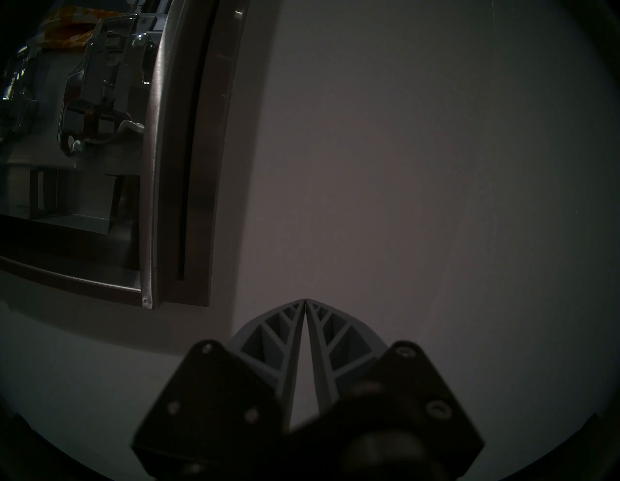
Q: ok so the spot at pixel [245, 136] and the spot at pixel [403, 259], which one is further away from the camera in this shot
A: spot at pixel [403, 259]
Q: The spot at pixel [509, 331] is it farther from camera than the spot at pixel [106, 151]?
A: yes
Q: Depth of the spot at pixel [194, 316] from the viewer in cm? Number only.
A: 22.4
Q: Determine whether the spot at pixel [354, 209] is located at a distance greater than 51cm from the camera.
A: no
Q: Give the depth of the spot at pixel [445, 46] relative to the camera. (in cm) Number only.
A: 19.6
